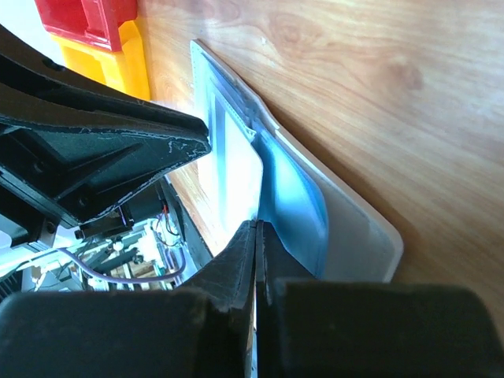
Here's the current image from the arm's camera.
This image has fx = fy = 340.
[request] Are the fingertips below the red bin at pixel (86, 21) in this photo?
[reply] yes
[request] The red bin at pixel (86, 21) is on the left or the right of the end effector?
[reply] left
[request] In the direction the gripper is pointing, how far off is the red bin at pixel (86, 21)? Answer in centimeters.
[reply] 22.4
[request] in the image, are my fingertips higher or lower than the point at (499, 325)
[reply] higher
